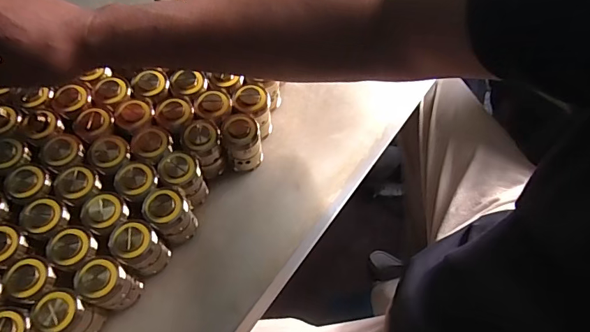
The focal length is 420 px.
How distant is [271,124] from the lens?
489mm

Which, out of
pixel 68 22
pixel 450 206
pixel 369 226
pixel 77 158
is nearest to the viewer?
pixel 68 22

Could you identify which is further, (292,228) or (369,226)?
(369,226)

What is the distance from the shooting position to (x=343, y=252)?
125.2 cm

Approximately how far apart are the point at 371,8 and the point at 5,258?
1.206 feet

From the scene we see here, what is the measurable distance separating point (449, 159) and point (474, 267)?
255 millimetres

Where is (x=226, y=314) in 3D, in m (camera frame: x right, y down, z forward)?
(-0.065, 0.142, 0.395)

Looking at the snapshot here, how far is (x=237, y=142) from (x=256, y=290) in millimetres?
146

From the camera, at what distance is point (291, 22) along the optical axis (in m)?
0.336

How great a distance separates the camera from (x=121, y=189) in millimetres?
382

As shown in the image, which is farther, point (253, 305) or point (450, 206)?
point (450, 206)

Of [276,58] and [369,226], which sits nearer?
[276,58]

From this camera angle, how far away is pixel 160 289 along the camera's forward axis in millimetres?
400

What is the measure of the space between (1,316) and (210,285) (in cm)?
16.9

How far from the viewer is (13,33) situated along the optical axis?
12.55 inches

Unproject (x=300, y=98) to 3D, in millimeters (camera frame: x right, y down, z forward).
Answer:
(7, -81, 501)

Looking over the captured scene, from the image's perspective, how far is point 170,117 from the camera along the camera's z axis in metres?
0.416

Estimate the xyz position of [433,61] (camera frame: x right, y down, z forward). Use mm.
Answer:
(108, -81, 327)

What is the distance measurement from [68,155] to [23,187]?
0.156 feet

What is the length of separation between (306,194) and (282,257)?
0.074 meters

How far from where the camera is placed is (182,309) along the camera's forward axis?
0.391 metres

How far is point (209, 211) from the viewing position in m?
0.445

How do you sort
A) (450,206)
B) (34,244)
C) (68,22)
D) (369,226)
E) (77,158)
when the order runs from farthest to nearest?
1. (369,226)
2. (450,206)
3. (77,158)
4. (34,244)
5. (68,22)
